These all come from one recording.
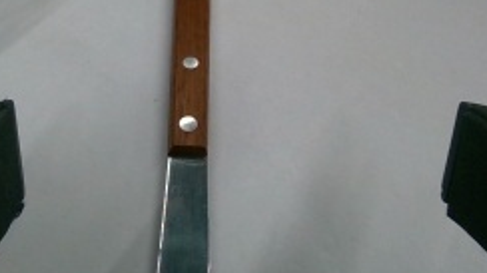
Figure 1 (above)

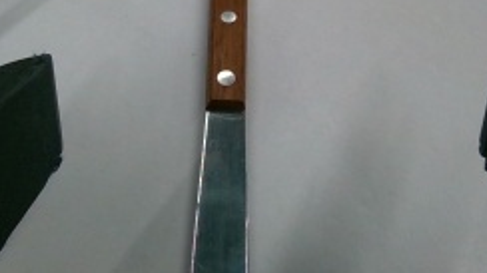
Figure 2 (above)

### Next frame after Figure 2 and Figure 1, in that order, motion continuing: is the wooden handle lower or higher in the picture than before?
lower

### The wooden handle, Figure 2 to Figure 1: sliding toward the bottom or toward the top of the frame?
toward the bottom

